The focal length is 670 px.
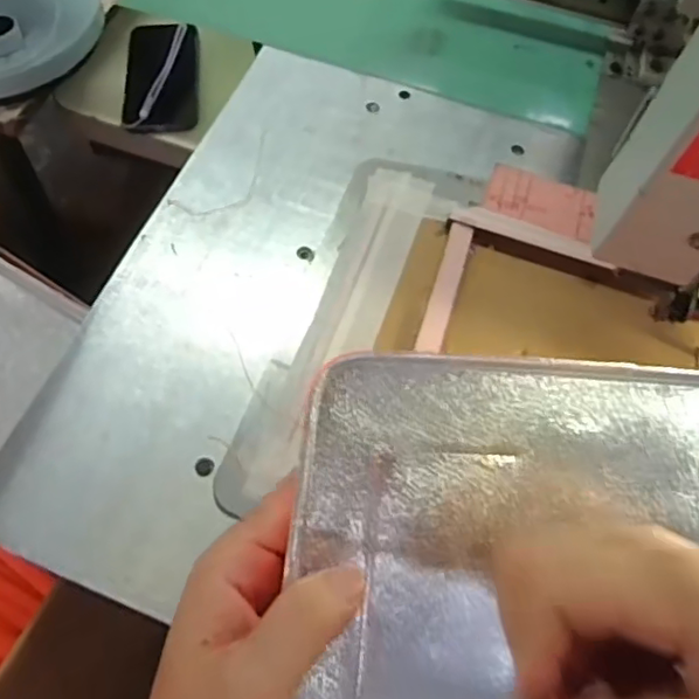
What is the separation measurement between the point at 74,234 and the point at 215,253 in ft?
1.606

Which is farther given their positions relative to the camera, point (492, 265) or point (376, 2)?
point (376, 2)

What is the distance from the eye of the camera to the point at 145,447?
382 mm

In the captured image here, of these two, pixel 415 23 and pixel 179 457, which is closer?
pixel 179 457

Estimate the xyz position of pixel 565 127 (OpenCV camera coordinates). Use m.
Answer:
(0.163, -0.168, 0.485)

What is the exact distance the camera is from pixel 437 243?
17.15 inches

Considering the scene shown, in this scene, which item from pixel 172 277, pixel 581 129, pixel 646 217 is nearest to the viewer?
pixel 646 217

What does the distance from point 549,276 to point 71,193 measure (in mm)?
634

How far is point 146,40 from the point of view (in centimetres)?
64.0

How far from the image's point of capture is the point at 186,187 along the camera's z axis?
44.9 cm

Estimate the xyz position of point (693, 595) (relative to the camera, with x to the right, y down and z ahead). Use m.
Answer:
(0.103, 0.070, 0.223)

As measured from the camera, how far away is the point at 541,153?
481mm

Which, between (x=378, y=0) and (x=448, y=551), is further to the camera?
(x=378, y=0)

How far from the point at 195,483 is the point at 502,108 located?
1.157 ft

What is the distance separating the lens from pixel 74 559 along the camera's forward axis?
35.7 cm

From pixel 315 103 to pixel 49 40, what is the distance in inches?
9.49

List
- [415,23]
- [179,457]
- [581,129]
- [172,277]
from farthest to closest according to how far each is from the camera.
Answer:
[415,23], [581,129], [172,277], [179,457]

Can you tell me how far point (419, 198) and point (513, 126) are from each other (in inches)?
4.24

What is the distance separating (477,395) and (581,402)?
4.8 centimetres

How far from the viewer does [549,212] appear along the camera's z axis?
45.5 centimetres

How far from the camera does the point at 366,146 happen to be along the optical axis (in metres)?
0.479

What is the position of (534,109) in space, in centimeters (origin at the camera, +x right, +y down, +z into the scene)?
(14.5, -18.9, 50.0)

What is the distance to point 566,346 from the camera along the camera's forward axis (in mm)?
425
